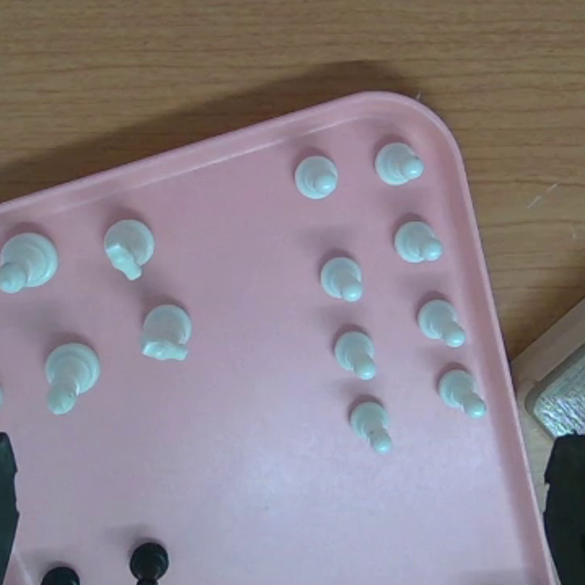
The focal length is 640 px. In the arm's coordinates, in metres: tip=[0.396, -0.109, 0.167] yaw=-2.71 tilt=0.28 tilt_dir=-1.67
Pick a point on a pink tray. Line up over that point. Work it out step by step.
Pink tray: pixel (224, 453)
Going straight down, the gripper lands at: (224, 260)
Error right in the picture ≈ -0.002 m
Error up in the picture ≈ -0.081 m
Picture right, in the arm's axes = (cos(yaw), sin(yaw)) = (cos(-2.71), sin(-2.71)) = (-0.908, -0.418)
Picture up, in the arm's axes = (-sin(yaw), cos(yaw)) = (0.418, -0.908)
Move = error right × picture right + error up × picture up = -0.002 × (-0.908, -0.418) + (-0.081) × (0.418, -0.908) = (-0.032, 0.074) m
New position = tip + move = (0.396, -0.109) + (-0.032, 0.074) = (0.364, -0.035) m
Length of the move = √((-0.032)² + 0.074²) = 0.081 m
Lined up before moving (within 0.02 m)? 0.081 ≥ 0.02, so no
